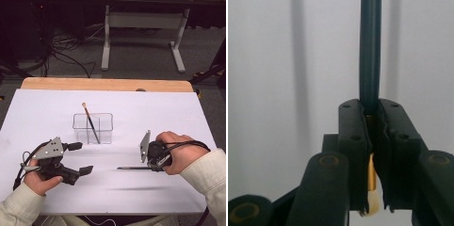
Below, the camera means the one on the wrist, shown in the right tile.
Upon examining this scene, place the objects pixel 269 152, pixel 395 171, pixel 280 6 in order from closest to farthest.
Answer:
pixel 395 171
pixel 280 6
pixel 269 152

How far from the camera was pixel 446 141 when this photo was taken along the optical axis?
0.608ft

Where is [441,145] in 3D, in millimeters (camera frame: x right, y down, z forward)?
(74, 24, 186)

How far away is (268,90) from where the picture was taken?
0.174 meters

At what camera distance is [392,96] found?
176 millimetres

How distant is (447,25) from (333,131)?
10.6cm

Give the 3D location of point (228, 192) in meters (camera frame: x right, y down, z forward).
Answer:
(-0.084, 0.060, 0.193)

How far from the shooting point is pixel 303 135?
0.600 feet

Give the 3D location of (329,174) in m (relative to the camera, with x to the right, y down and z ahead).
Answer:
(-0.003, 0.015, 0.064)

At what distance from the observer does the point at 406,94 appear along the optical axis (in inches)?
6.94

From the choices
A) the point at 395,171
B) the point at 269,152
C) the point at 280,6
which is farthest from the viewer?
the point at 269,152

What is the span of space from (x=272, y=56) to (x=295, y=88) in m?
0.025

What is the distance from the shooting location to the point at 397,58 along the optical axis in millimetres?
170

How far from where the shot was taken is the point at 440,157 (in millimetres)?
69

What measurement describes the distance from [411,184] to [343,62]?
0.367 ft

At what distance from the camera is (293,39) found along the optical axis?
6.53 inches

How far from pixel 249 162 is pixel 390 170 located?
141mm

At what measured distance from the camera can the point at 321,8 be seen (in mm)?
161

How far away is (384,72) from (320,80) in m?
0.044

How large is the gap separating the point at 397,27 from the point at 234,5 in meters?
0.106

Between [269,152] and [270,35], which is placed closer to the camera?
[270,35]

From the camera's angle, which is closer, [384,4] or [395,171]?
[395,171]

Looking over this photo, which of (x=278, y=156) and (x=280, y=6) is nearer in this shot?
(x=280, y=6)
